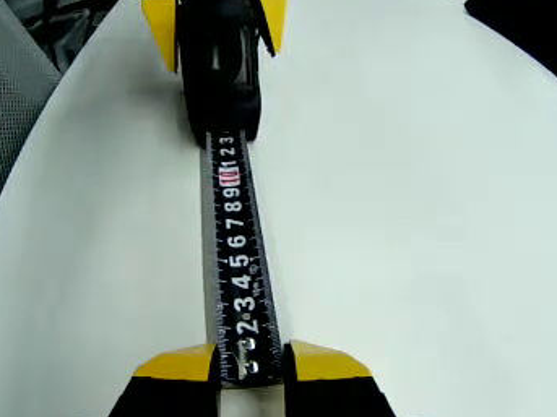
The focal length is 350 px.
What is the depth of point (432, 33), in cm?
35.1
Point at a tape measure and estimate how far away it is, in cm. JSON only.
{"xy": [246, 312], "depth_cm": 13.1}
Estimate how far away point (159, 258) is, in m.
0.158
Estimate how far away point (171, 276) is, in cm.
15.1
